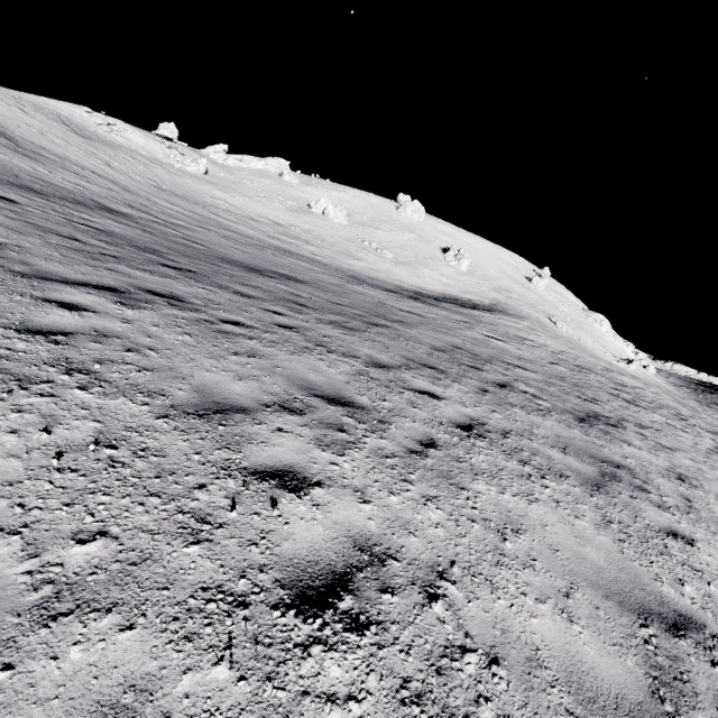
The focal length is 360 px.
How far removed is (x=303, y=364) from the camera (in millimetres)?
5895

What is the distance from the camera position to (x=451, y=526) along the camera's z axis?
11.4 ft

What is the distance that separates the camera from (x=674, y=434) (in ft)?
41.1

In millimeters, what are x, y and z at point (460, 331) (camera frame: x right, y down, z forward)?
(4675, -1266, 16531)

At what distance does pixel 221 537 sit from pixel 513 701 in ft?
6.92

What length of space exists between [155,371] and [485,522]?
3.96 meters

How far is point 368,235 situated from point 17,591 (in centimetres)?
6353

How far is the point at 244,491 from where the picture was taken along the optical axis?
286cm

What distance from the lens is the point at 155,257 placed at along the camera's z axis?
9812mm

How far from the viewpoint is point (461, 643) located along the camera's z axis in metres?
2.43

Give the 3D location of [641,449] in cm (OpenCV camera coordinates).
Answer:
(692, 221, 880)

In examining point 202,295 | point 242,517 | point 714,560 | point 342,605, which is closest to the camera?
point 342,605

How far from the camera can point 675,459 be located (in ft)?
30.6

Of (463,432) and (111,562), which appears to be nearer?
(111,562)

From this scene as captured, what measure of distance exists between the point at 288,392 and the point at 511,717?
3645 mm

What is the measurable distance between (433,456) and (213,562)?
301cm

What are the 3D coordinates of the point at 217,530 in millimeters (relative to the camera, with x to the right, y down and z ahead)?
(-996, 1201, 2520)

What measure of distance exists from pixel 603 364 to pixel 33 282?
30285 millimetres

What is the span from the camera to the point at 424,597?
2.65 m

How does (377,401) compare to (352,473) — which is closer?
(352,473)

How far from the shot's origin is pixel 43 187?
1398cm

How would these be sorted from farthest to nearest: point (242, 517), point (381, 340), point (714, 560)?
1. point (381, 340)
2. point (714, 560)
3. point (242, 517)

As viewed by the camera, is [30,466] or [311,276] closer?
[30,466]
